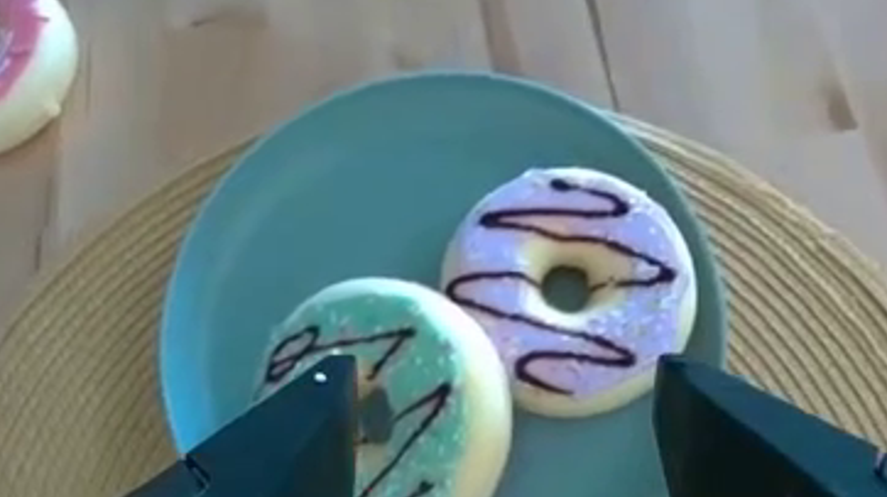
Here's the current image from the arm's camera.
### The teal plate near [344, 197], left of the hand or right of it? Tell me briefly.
left

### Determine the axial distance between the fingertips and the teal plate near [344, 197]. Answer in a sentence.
That'd be 19.0 cm.

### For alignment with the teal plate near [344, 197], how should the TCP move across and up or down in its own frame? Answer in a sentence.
Shift 4.8 cm to the left and 2.5 cm down.

